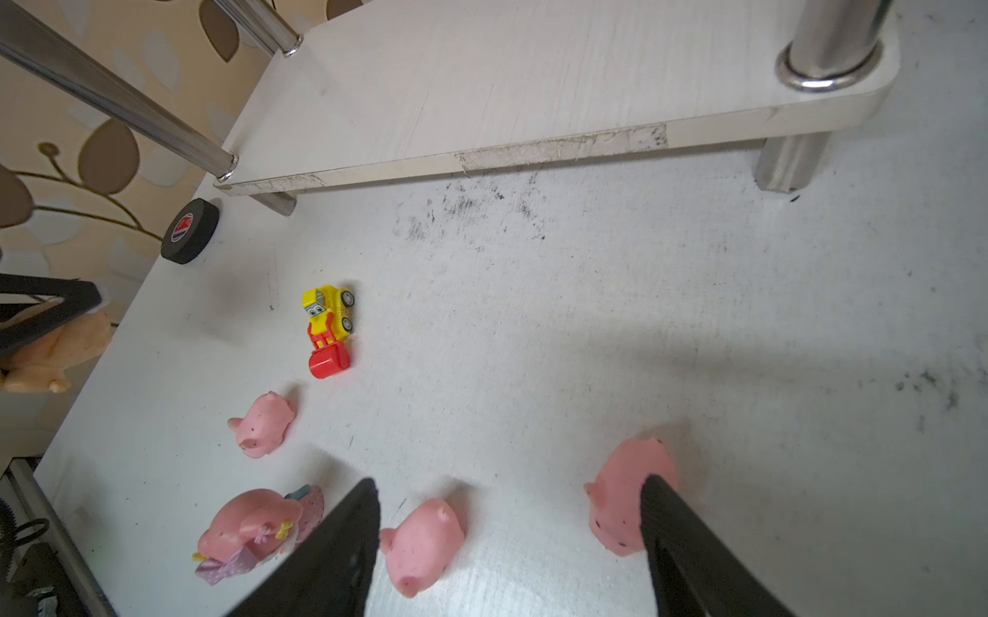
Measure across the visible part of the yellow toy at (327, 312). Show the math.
True size: about 3.6 cm
Edges: (326, 331), (329, 285)
Size in pixels = sqrt((329 - 326)^2 + (331 - 285)^2) = 46 px
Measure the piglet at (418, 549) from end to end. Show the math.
True size: about 4.5 cm
Edges: (387, 570), (459, 524)
Size in pixels = sqrt((459 - 387)^2 + (570 - 524)^2) = 85 px
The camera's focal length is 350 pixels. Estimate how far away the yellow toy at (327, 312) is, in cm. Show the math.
Depth = focal length * true size / size in pixels = 350 * 3.6 / 46 = 27.4 cm
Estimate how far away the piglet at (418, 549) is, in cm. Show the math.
Depth = focal length * true size / size in pixels = 350 * 4.5 / 85 = 18.5 cm
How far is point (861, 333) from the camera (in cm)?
15.4
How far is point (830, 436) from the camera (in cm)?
14.6
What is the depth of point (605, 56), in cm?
19.2
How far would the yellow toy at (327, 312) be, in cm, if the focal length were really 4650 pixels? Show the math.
Depth = focal length * true size / size in pixels = 4650 * 3.6 / 46 = 363.9 cm
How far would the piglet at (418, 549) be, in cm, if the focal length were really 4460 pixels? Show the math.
Depth = focal length * true size / size in pixels = 4460 * 4.5 / 85 = 236.1 cm
